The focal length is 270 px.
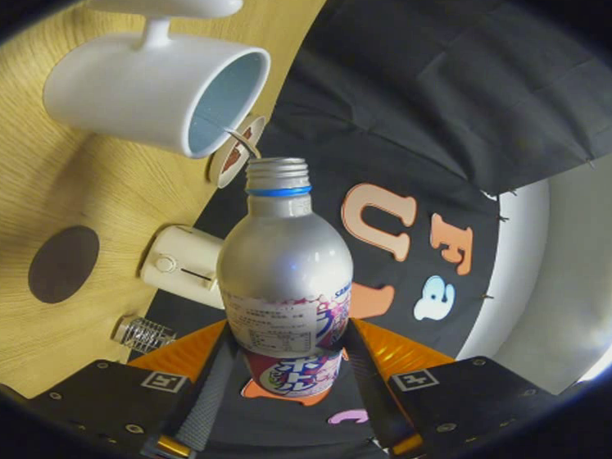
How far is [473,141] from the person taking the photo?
0.802 meters

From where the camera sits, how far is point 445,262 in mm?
1004

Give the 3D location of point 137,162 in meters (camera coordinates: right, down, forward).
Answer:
(-0.184, -0.085, 0.245)

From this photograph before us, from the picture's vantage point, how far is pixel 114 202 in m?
0.238

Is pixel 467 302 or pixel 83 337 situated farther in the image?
pixel 467 302

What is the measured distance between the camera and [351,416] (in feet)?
2.694

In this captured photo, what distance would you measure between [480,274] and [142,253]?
1309 mm

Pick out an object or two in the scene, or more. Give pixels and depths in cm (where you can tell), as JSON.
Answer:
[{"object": "dark round coaster", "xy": [63, 264], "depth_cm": 18.1}, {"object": "small round brown-and-white disc", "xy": [236, 156]}, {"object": "silver bottle", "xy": [284, 267], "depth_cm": 10.0}, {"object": "white cup", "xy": [146, 91], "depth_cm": 8.0}, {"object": "pale wall", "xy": [596, 249]}]

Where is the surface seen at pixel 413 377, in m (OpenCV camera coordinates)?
(0.040, 0.060, 0.076)

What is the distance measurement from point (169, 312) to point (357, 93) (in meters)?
0.989

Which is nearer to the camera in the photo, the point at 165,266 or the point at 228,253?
the point at 228,253

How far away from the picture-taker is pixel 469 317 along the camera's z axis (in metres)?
1.017

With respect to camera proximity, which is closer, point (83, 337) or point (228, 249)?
point (228, 249)

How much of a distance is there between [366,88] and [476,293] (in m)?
1.089

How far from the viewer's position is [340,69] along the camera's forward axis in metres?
0.656

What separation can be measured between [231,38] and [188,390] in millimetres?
378

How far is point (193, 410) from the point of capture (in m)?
0.062

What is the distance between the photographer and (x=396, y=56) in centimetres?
56.2
